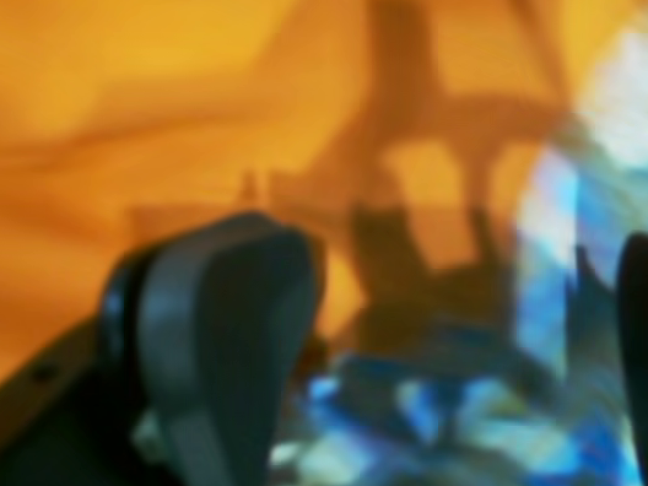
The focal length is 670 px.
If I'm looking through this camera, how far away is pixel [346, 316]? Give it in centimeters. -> around 16.4 cm
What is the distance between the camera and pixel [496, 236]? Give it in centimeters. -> around 16.4 cm
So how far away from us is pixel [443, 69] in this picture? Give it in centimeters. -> around 15.9 cm
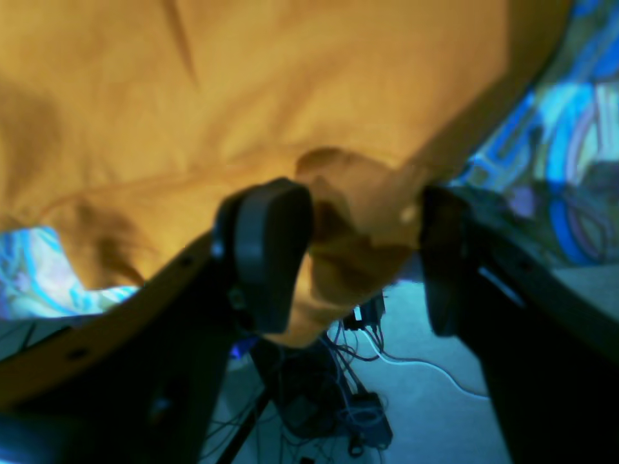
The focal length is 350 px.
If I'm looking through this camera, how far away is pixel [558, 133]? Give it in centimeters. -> around 9.9 cm
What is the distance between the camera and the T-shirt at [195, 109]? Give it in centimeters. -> around 13.9 cm
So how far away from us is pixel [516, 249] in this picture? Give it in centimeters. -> around 7.8 cm
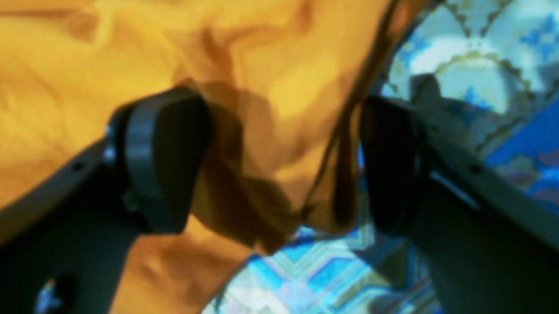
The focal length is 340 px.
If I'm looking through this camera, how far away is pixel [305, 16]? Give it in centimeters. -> around 8.7 cm
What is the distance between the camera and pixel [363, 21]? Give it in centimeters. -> around 8.2 cm
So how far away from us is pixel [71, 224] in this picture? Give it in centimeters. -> around 6.6 cm
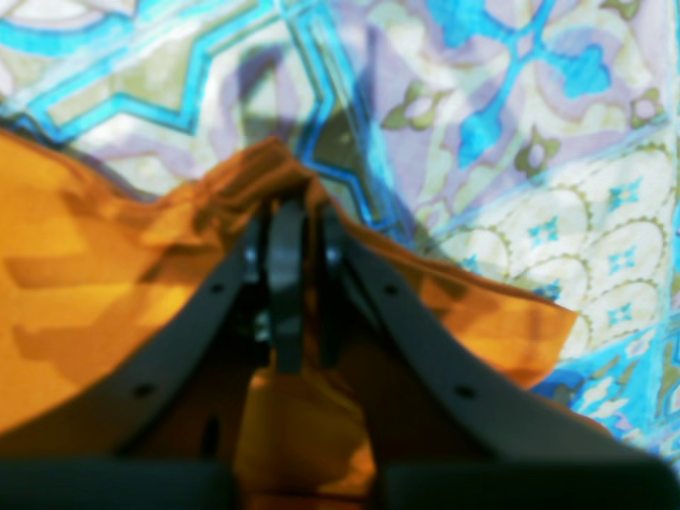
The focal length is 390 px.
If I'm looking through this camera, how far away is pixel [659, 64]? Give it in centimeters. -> around 11.5 cm
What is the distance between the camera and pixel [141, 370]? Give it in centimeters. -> around 6.0 cm
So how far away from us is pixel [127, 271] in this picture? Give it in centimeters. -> around 10.1 cm
